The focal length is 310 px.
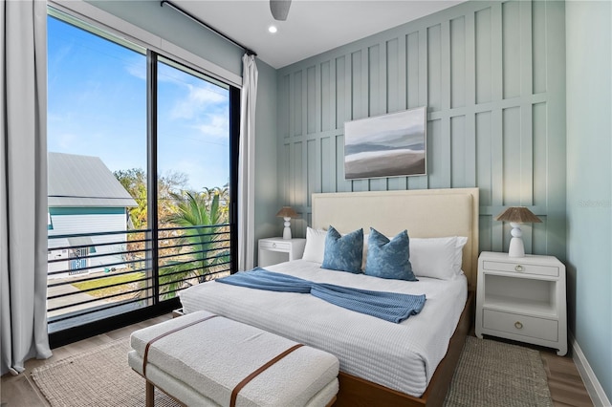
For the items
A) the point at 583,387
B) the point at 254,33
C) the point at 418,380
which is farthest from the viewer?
the point at 254,33

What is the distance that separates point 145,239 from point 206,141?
4.24 ft

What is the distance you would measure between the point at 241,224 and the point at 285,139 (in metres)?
1.37

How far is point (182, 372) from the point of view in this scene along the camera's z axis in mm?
1362

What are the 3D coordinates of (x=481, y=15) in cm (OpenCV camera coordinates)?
(164, -176, 287)

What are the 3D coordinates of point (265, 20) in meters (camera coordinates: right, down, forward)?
(-0.43, -1.92, 3.22)

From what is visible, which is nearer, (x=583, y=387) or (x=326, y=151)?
(x=583, y=387)

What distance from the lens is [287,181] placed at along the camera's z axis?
14.1 ft

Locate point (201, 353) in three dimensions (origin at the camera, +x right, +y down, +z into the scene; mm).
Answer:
(-474, 678, 1393)

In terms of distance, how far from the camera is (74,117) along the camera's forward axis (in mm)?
2553

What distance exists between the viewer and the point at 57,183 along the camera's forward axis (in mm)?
2443

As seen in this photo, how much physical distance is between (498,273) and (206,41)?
12.0ft

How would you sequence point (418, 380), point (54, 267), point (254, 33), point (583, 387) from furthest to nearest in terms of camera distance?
point (254, 33) > point (54, 267) > point (583, 387) > point (418, 380)

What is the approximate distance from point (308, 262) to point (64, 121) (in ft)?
8.06

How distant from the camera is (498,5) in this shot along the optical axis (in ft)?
9.11

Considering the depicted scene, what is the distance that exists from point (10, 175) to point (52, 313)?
3.74ft

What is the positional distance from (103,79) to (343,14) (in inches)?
93.3

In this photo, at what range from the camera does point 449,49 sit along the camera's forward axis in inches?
119

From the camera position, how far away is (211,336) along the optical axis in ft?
5.03

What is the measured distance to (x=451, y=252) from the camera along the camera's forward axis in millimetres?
2576

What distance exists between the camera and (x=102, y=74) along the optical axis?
2.75m

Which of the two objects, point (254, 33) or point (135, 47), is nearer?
point (135, 47)

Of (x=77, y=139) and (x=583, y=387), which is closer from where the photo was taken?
(x=583, y=387)
